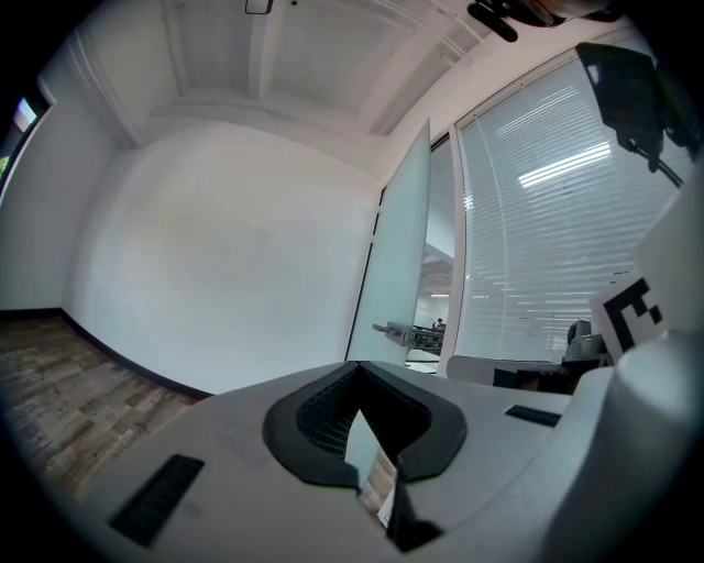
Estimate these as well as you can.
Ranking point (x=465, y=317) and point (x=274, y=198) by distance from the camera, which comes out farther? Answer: point (x=274, y=198)
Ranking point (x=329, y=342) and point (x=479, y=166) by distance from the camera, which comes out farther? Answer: point (x=329, y=342)
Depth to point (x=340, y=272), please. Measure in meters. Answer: 1.48
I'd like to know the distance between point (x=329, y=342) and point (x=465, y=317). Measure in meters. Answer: 1.13
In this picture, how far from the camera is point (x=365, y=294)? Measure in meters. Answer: 1.40
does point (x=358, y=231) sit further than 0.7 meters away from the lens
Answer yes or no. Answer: yes
